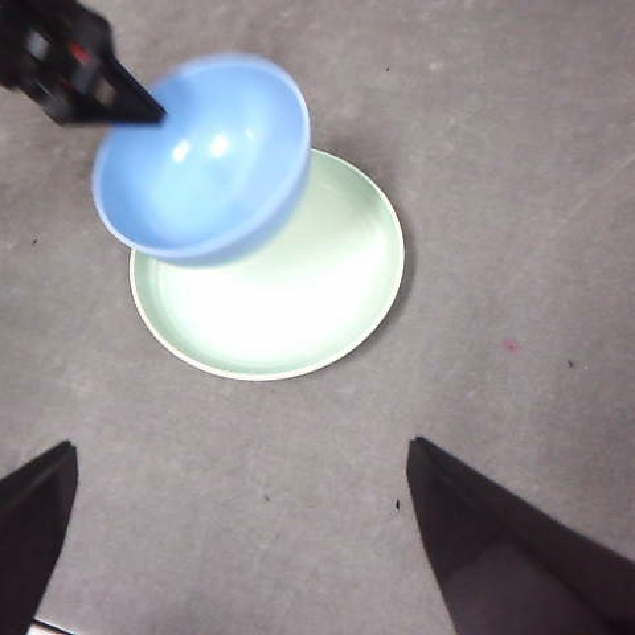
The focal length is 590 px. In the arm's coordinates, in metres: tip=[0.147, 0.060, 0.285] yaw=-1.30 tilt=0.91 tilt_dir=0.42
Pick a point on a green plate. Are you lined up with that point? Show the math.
Green plate: pixel (277, 314)
Where the gripper would land, going straight down: (325, 590)
Gap right in the image ≈ -0.023 m
Gap up in the image ≈ 0.181 m
Image right, in the arm's axes = (cos(yaw), sin(yaw)) = (cos(-1.30), sin(-1.30)) = (0.267, -0.964)
Image up, in the arm's axes = (-sin(yaw), cos(yaw)) = (0.964, 0.267)
Move = gap right × image right + gap up × image up = -0.023 × (0.267, -0.964) + 0.181 × (0.964, 0.267) = (0.168, 0.070) m
New position = tip + move = (0.147, 0.060) + (0.168, 0.070) = (0.315, 0.130) m
Length of the move = √(0.168² + 0.070²) = 0.182 m
Lined up (within 0.02 m)? 0.182 ≥ 0.02, so no
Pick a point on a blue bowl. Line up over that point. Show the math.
Blue bowl: pixel (197, 188)
Where the gripper would land, going straight down: (325, 590)
Gap right in the image ≈ -0.068 m
Gap up in the image ≈ 0.248 m
Image right, in the arm's axes = (cos(yaw), sin(yaw)) = (cos(-1.30), sin(-1.30)) = (0.267, -0.964)
Image up, in the arm's axes = (-sin(yaw), cos(yaw)) = (0.964, 0.267)
Move = gap right × image right + gap up × image up = -0.068 × (0.267, -0.964) + 0.248 × (0.964, 0.267) = (0.221, 0.132) m
New position = tip + move = (0.147, 0.060) + (0.221, 0.132) = (0.368, 0.192) m
Length of the move = √(0.221² + 0.132²) = 0.257 m
Already lined up (within 0.02 m)? 0.257 ≥ 0.02, so no
